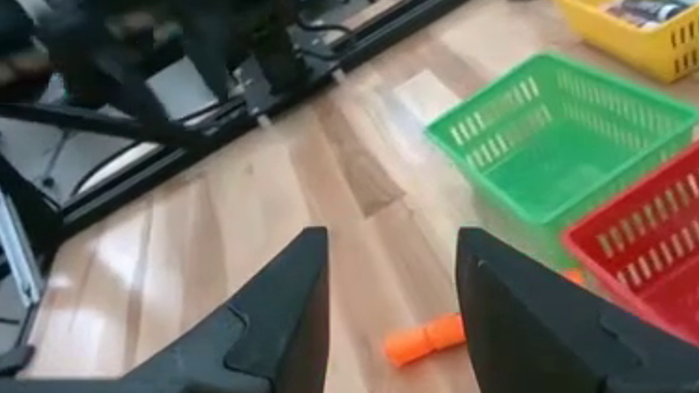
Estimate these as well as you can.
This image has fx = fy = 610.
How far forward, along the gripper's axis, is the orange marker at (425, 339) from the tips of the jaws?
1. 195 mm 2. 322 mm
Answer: 1
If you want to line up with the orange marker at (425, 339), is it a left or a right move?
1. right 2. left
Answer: 1
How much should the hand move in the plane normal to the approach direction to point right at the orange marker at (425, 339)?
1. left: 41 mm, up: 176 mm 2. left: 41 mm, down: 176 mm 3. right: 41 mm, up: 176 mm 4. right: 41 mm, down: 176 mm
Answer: 4
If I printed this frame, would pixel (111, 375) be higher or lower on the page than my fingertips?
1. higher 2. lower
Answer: 2
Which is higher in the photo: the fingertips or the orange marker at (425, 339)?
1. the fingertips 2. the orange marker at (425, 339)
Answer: 1
